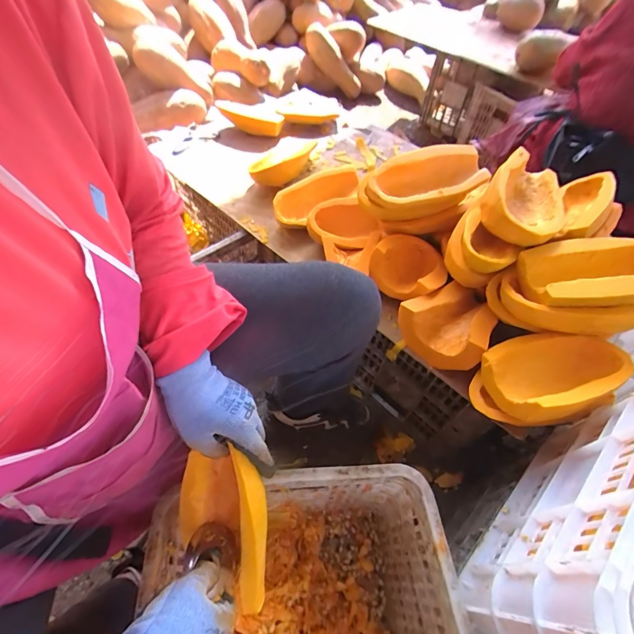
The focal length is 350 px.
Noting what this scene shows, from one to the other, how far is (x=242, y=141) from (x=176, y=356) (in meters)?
0.799

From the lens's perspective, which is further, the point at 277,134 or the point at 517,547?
the point at 277,134

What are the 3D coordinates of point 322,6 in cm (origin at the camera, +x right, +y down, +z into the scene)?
(2.2, -135.1, 154.4)

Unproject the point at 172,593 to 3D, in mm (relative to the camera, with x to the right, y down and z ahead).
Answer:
(-124, 237, 304)

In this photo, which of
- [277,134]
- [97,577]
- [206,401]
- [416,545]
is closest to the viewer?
[206,401]

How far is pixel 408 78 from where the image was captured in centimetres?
151.3

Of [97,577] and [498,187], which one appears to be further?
[97,577]

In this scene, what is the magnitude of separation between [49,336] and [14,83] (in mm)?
137

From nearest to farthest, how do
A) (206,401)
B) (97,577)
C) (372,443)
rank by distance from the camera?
(206,401), (97,577), (372,443)

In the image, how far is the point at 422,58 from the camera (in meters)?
1.616

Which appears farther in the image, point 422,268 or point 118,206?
point 422,268

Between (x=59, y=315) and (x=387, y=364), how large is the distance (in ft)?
1.933

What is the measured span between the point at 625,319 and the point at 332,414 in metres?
0.482

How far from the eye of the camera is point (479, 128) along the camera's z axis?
4.389 feet

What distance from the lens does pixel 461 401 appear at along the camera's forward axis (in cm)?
61.5

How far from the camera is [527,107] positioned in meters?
1.181

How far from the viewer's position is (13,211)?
0.189 meters

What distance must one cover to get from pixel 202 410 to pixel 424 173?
59.1 cm

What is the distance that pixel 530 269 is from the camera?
0.521 m

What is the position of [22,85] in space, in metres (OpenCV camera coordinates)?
(-0.152, -0.119, 0.183)

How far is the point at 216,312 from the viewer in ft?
1.262

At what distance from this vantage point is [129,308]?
0.288m

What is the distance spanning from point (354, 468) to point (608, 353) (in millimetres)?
399
